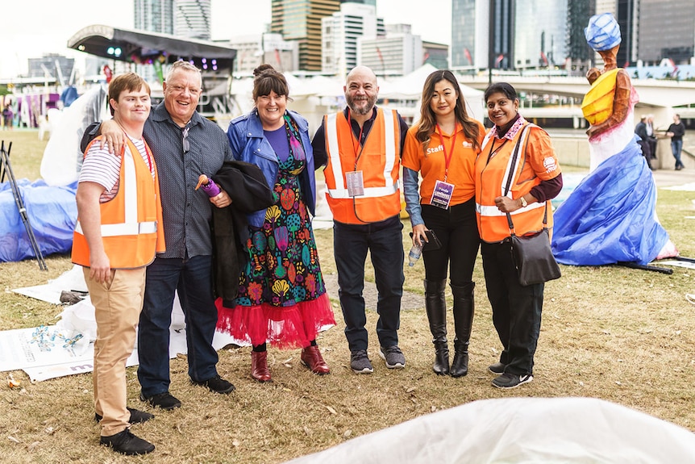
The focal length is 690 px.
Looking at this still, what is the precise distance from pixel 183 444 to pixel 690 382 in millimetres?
2888

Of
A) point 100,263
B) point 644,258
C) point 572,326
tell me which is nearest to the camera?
point 100,263

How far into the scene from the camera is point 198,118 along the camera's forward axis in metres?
3.73

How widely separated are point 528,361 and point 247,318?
1.67 m

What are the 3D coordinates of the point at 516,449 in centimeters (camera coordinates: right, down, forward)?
(48, 61, 195)

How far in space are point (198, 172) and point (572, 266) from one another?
4.81m

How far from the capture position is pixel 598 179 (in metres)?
7.35

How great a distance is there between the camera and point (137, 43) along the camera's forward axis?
16734 millimetres

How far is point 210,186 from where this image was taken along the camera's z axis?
3.62m

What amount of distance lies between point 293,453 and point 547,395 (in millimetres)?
1553

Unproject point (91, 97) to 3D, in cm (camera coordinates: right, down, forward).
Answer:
(-298, -157, 802)

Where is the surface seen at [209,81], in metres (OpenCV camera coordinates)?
(-4.70, -5.12, 23.44)

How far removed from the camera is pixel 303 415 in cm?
365

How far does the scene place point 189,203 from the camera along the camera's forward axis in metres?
3.65

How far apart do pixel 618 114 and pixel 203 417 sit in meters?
5.38

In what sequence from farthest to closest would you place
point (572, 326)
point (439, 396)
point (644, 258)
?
point (644, 258), point (572, 326), point (439, 396)

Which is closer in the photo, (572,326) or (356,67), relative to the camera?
(356,67)

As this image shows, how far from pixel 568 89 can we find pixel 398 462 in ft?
172

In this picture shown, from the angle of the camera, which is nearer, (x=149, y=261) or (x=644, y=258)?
(x=149, y=261)

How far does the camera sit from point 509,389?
398 cm

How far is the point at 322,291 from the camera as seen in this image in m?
4.28

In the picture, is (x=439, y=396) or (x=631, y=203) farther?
(x=631, y=203)

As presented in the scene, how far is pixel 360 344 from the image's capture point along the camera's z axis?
4.39 meters
